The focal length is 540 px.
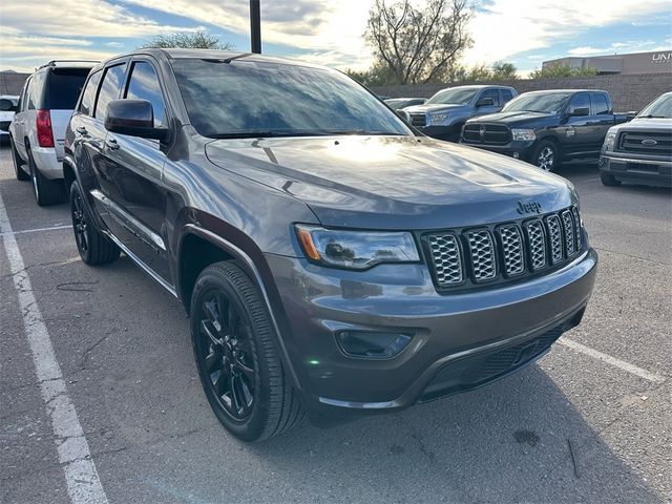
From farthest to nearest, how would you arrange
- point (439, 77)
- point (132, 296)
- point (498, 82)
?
point (439, 77) → point (498, 82) → point (132, 296)

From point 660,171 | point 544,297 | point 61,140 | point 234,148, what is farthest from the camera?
point 660,171

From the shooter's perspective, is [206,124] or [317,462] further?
[206,124]

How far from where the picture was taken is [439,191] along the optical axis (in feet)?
7.39

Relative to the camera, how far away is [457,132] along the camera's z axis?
1317 cm

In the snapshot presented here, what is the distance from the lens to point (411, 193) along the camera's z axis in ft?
7.24

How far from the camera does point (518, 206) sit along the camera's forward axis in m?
2.33

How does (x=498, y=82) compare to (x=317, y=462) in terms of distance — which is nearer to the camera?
(x=317, y=462)

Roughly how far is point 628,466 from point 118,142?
3618 millimetres

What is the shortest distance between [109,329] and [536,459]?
2.91m

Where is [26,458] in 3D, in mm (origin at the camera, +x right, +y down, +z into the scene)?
(-1422, 949, 2463)

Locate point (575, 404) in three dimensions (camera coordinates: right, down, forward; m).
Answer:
(1.31, 0.83, 2.92)

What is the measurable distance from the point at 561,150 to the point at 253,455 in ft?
33.9

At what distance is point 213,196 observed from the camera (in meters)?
2.51

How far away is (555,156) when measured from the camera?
1095cm

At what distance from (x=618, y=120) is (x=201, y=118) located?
11.9 metres

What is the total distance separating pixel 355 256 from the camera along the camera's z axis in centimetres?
203

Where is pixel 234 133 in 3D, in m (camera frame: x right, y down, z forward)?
(-0.56, -0.66, 2.98)

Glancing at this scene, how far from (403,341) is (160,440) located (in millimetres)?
1388

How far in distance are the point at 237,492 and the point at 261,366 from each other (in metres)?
0.56

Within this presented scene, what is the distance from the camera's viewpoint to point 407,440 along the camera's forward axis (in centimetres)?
264

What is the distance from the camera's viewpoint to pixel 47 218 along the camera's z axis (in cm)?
733

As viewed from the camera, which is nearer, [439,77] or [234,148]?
[234,148]
